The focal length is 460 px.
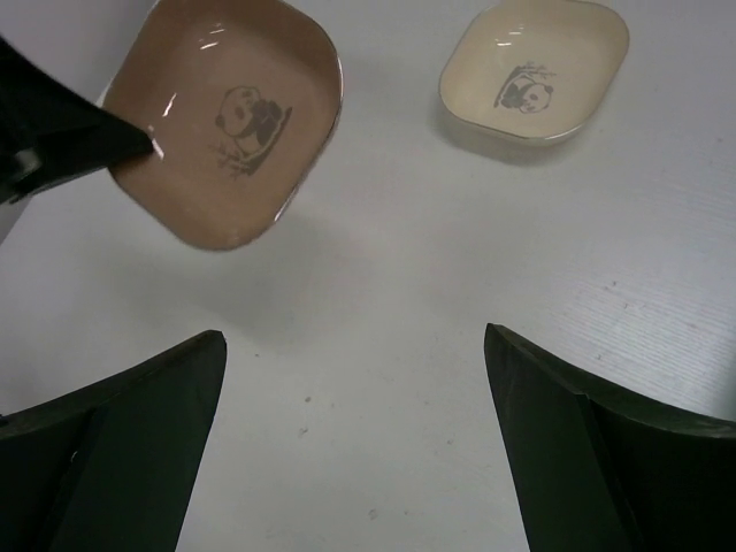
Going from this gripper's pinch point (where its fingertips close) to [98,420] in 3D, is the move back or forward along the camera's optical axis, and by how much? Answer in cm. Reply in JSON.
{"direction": "back", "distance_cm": 6.8}

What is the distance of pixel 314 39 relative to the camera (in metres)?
0.257

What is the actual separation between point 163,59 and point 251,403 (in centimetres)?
28.8

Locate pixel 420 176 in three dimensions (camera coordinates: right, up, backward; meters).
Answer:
(0.048, 0.098, -0.433)

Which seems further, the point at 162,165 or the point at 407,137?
the point at 407,137

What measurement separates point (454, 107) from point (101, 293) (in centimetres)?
44.6

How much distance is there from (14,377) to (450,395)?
0.521 metres

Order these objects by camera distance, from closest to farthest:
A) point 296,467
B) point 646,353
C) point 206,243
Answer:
point 206,243
point 646,353
point 296,467

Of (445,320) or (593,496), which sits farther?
(445,320)

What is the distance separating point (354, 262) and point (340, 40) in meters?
0.281

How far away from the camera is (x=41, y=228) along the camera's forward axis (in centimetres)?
60.7

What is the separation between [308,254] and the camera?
448 millimetres

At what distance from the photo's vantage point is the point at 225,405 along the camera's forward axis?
428mm

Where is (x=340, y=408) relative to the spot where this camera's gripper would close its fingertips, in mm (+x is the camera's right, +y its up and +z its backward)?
(-20, -92, -241)

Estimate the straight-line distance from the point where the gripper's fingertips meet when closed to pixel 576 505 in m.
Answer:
0.082

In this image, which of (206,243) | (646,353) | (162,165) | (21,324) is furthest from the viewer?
(21,324)

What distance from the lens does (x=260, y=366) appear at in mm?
428

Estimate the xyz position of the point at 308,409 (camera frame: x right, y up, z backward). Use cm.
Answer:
(-5.4, -11.5, -40.0)

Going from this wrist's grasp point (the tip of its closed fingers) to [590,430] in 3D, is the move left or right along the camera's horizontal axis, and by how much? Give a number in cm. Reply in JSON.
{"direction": "right", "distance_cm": 4.3}

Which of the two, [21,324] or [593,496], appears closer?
[593,496]

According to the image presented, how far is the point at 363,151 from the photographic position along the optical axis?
464mm

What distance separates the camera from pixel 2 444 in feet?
0.202

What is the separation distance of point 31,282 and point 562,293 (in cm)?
63.0

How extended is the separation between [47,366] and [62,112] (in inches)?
15.47

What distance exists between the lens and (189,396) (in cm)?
11.9

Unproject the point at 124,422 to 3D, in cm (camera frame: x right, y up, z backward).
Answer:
(-4.9, -2.8, -8.9)

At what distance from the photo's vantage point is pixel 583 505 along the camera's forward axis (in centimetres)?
8.2
